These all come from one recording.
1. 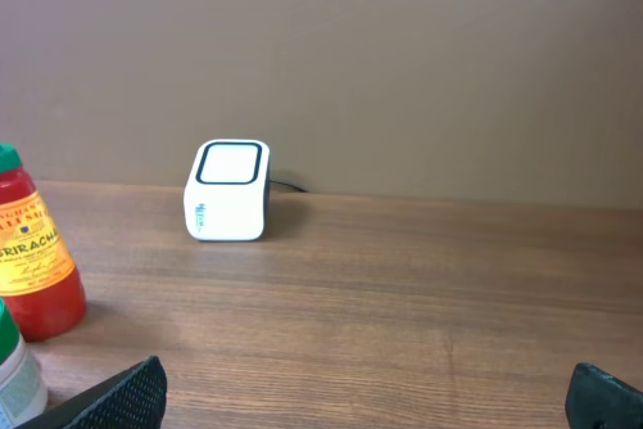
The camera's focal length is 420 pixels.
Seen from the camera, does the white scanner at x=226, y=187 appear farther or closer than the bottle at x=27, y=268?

farther

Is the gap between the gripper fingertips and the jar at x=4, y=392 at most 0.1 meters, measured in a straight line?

no

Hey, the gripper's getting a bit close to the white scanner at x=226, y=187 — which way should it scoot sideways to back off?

right

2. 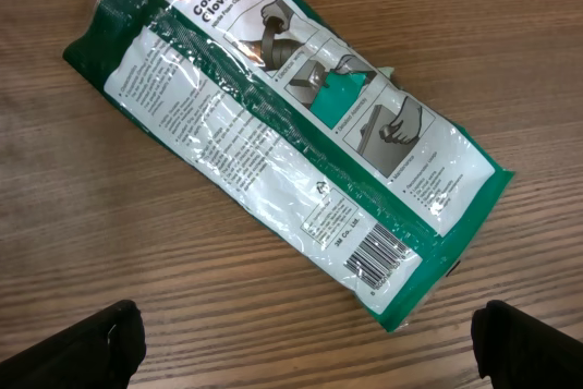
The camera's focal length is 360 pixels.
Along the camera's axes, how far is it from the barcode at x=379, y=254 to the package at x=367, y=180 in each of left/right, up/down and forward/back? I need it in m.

0.009 to the left, 0.048 up, 0.007 back

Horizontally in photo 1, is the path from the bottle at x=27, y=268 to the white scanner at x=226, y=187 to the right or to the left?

right

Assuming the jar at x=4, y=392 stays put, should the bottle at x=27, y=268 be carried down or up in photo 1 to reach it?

down

